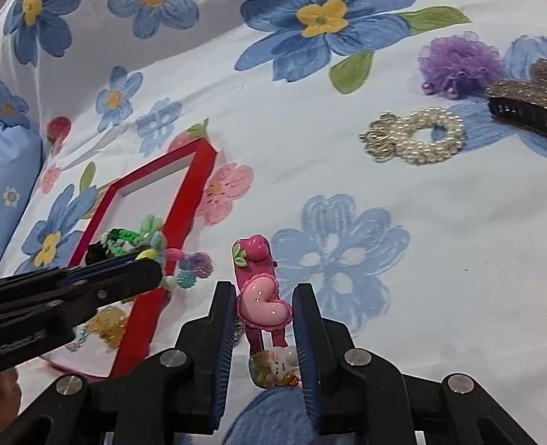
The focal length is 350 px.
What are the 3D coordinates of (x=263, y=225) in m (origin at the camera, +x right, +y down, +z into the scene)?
(-0.009, 0.002, 0.290)

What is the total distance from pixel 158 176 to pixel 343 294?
1.070ft

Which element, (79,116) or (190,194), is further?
(79,116)

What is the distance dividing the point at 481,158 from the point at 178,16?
1.692 feet

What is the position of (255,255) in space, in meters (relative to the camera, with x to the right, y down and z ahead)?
(-0.007, 0.013, 0.141)

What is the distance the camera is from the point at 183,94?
522 millimetres

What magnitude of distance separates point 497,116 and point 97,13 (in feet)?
2.10

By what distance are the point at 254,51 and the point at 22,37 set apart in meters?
0.54

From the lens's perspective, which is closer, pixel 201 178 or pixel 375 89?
pixel 375 89

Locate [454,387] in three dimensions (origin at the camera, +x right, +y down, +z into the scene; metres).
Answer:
(0.042, 0.039, 0.066)

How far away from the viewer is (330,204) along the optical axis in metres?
0.26

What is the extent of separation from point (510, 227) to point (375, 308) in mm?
97

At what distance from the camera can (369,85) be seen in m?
0.32

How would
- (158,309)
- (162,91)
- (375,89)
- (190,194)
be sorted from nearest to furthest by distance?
1. (158,309)
2. (375,89)
3. (190,194)
4. (162,91)

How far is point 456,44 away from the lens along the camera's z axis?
0.24 metres

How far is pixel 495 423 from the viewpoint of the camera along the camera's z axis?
53mm

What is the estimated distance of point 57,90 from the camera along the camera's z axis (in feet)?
2.06

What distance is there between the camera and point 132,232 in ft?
1.16

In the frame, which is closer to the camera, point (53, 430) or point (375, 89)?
point (53, 430)

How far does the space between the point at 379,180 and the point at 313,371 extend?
0.643 feet

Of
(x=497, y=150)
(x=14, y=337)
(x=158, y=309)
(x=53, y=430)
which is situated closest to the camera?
(x=53, y=430)

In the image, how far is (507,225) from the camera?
175 millimetres

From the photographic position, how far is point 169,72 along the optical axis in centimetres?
54.9
